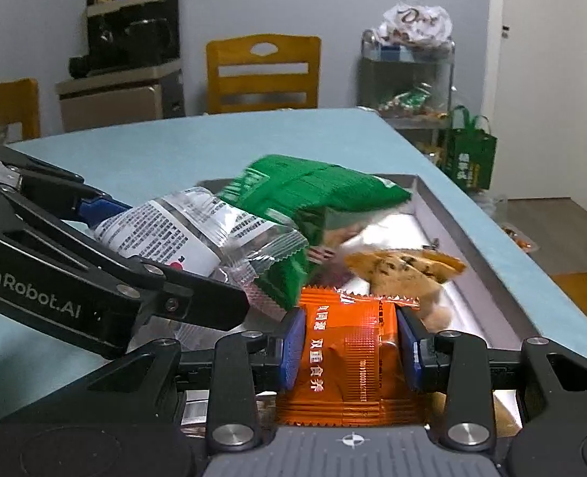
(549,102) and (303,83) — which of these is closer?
(303,83)

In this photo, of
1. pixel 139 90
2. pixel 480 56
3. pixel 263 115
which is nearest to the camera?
pixel 263 115

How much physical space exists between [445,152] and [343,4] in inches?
29.06

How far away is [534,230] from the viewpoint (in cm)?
170.1

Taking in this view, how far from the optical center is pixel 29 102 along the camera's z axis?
733 mm

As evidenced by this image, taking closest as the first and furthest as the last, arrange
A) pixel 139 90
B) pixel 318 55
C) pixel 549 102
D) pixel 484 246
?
1. pixel 484 246
2. pixel 139 90
3. pixel 318 55
4. pixel 549 102

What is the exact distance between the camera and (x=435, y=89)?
141.0cm

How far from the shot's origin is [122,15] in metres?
1.25

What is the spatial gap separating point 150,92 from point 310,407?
1.26 meters

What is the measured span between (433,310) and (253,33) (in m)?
1.51

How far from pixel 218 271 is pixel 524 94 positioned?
1998 millimetres

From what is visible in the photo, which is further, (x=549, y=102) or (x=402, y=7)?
(x=549, y=102)

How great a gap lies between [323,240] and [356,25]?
1460 millimetres

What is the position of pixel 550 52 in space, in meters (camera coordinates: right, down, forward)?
(1.241, -0.926, 1.513)

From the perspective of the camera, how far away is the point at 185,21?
4.493 ft

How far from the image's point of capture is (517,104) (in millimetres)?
1648

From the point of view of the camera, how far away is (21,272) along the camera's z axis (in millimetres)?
80

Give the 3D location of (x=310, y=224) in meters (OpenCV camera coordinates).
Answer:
(0.009, -0.007, 0.210)

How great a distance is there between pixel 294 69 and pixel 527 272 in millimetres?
1398

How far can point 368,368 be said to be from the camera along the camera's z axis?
4.47 inches

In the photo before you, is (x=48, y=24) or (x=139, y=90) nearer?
(x=139, y=90)

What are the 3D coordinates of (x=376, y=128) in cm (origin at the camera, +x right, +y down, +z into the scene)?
(13.0, -17.5, 60.9)

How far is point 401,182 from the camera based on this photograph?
1.061ft
